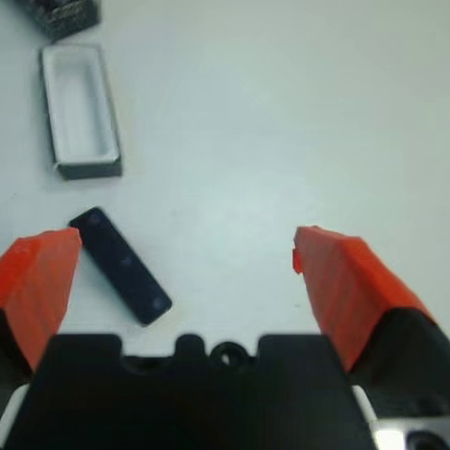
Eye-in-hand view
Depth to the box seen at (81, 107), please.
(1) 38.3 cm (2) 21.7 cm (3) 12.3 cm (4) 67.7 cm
(2)
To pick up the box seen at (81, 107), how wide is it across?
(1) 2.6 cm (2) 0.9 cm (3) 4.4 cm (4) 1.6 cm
(3)
